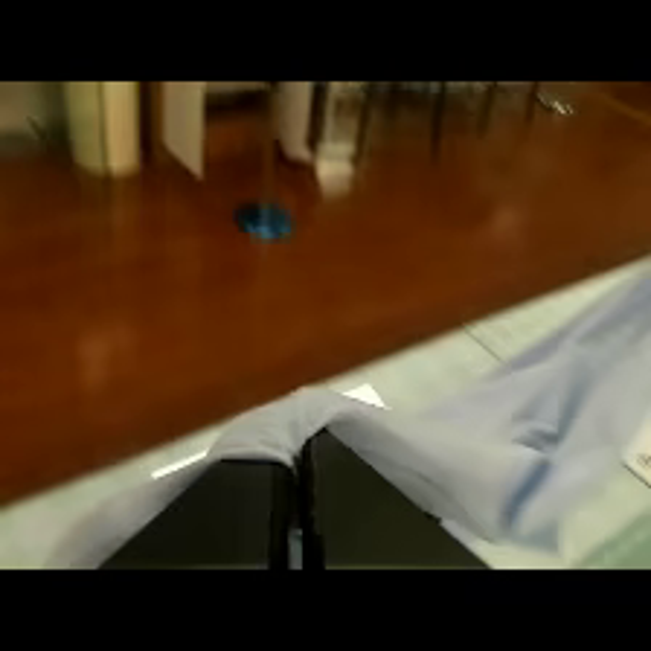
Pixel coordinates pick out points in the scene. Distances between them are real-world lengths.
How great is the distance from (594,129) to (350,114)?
832 mm

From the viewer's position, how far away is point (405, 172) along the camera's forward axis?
1612 millimetres

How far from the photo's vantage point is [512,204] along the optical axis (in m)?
1.58

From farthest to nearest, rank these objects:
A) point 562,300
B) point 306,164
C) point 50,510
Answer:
point 306,164 → point 562,300 → point 50,510

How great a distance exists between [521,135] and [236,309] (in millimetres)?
1192

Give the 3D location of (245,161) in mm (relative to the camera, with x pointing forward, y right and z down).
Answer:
(1519, -126, -382)

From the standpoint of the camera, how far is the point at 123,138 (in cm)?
134.6

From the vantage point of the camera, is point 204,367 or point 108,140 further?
point 108,140

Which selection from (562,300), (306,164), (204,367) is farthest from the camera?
(306,164)

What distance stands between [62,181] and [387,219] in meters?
0.64

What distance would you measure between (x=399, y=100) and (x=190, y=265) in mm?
990

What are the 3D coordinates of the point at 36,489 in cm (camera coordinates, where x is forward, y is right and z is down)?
(80.8, -30.9, 17.7)

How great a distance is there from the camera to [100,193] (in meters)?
1.32

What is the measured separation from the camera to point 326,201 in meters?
1.45

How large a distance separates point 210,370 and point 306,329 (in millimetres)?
184

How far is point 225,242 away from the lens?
1.27 metres

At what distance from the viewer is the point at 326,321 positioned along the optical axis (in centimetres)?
114.0

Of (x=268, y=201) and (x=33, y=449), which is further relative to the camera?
(x=268, y=201)

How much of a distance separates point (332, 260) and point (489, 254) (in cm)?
33.9

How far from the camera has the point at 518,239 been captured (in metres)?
1.46

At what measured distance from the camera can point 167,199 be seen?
134.6 centimetres

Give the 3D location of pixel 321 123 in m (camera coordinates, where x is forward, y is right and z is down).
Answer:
(1.593, 0.041, -0.487)

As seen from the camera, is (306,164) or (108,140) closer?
(108,140)
